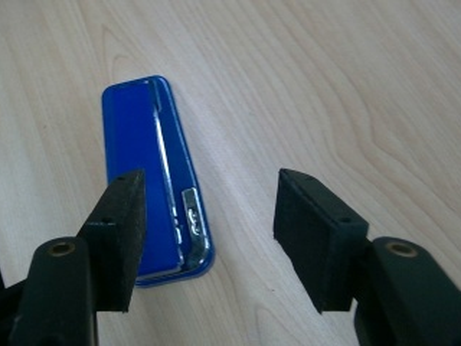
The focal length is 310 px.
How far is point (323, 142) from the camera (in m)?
0.20
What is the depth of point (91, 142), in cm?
21.6
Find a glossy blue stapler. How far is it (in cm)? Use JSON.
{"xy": [141, 127], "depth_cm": 19.6}
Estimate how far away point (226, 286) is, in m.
0.18
